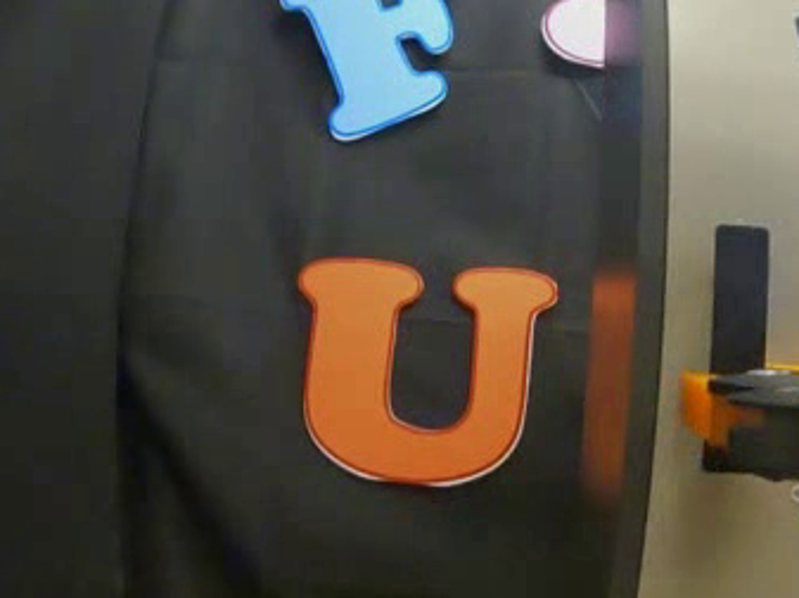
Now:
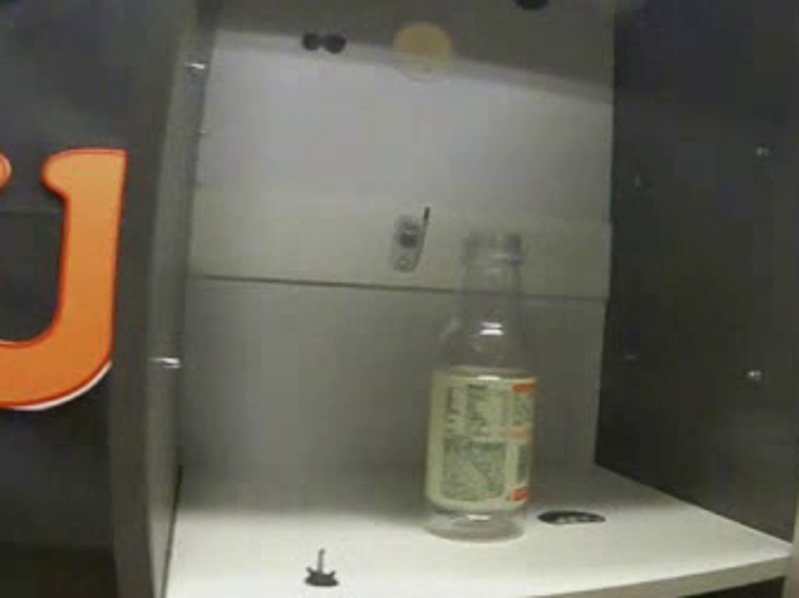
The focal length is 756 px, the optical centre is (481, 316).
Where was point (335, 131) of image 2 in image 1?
hidden
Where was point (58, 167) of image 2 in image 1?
[466, 282]
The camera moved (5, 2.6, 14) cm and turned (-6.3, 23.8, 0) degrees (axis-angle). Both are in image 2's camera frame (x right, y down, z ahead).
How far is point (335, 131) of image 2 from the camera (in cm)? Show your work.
In image 1: hidden, so can't triangulate
Depth: about 56.4 cm
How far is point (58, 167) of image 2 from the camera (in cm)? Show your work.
In image 1: (466, 282)
Lens distortion: too large to triangulate
Depth: about 63.6 cm
